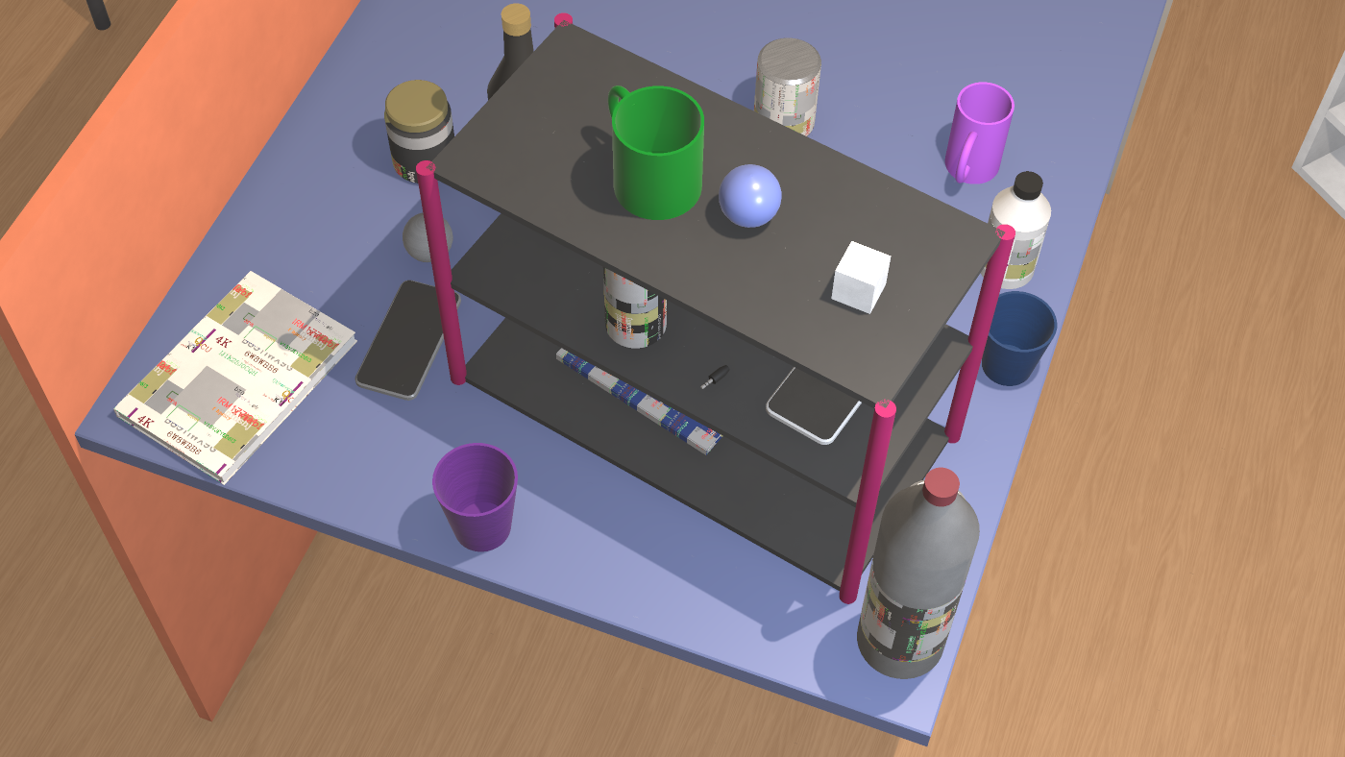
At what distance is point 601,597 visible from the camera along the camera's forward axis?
1.851 metres

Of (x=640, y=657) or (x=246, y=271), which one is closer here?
(x=246, y=271)

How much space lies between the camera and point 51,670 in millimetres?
2622

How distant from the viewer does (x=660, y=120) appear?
5.486 feet

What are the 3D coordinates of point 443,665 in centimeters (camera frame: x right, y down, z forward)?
(-33.0, 41.3, 263.3)

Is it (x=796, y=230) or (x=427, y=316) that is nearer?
(x=796, y=230)

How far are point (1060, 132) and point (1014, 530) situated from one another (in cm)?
77.4

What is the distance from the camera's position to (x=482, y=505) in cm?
190.3

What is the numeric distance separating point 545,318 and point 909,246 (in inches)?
15.08

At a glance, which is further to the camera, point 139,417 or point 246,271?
point 246,271

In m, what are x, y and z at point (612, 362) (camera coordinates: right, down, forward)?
(-0.059, -0.016, 1.789)

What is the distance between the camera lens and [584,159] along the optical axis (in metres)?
1.706

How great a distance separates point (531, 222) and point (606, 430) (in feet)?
1.153

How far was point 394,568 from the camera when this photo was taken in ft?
8.917

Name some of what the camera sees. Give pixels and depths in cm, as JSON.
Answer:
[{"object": "plug", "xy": [717, 376], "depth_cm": 177.0}, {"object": "cup", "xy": [476, 492], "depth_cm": 189.2}]

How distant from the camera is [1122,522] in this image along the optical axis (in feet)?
9.100

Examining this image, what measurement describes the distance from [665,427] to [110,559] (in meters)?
1.153

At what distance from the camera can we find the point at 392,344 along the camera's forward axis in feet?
6.592
